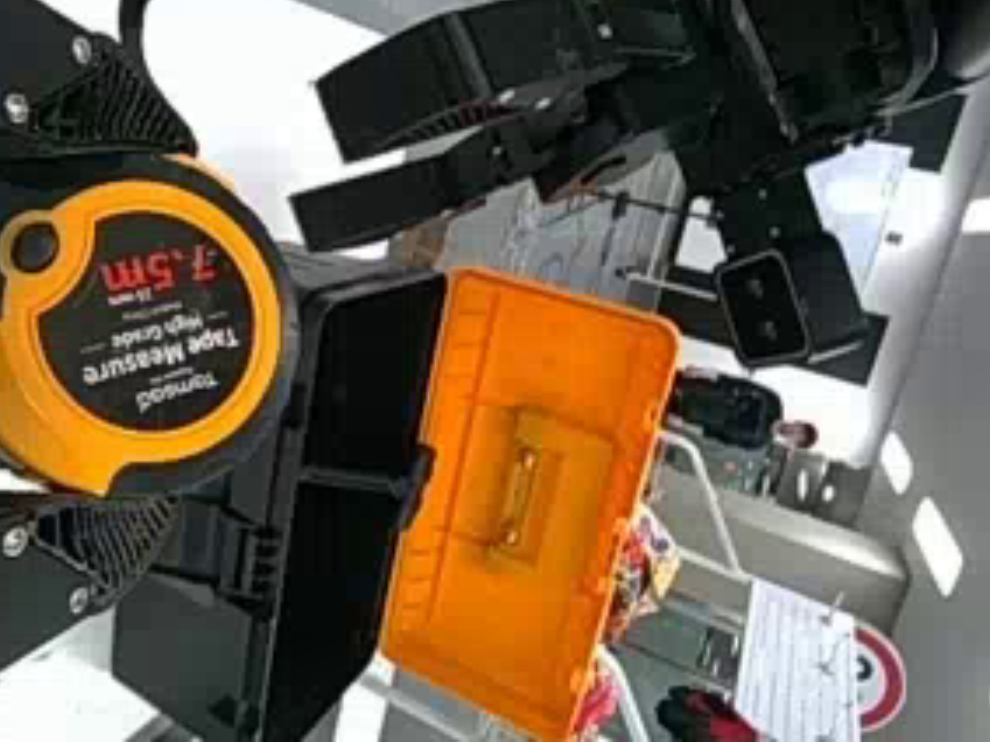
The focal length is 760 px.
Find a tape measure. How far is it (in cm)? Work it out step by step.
Pixel: (89, 274)
Opposite edges: (79, 488), (83, 159)
Apparent size = √((83 − 79)² + (488 − 159)²) = 329 px
True size ≈ 6.6 cm
Depth = focal length × true size ÷ apparent size = 760 × 6.6 ÷ 329 = 15.2 cm
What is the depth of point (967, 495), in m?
4.447
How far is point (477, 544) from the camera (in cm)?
65.5
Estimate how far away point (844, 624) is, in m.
1.494
